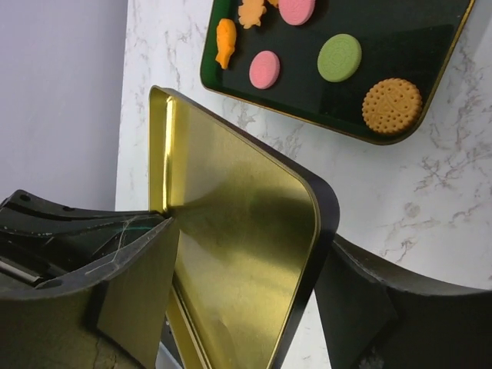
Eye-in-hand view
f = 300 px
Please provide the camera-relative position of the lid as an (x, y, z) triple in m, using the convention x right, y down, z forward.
[0.006, 0.015, 0.143]
